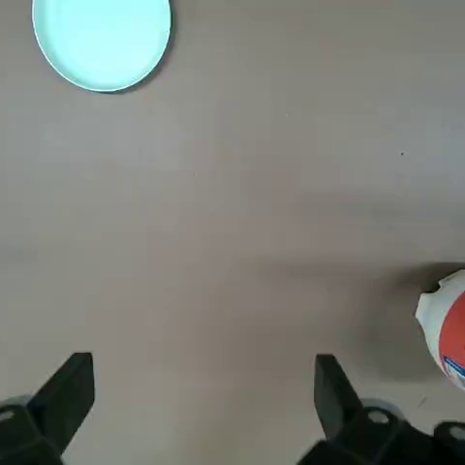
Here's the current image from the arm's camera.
How far in front of the tool tip does the label at pixel (x=455, y=372) sit along the gripper's axis, ignoring sideways offset?
A: 0.153 metres
B: 0.555 metres
C: 0.291 metres
C

Compute the x-y correction (gripper frame, no approach) needed to point the gripper at the label at pixel (x=455, y=372).
A: right 0.286 metres / up 0.153 metres
B: right 0.286 metres / down 0.153 metres
C: left 0.286 metres / up 0.153 metres
D: left 0.286 metres / down 0.153 metres
B

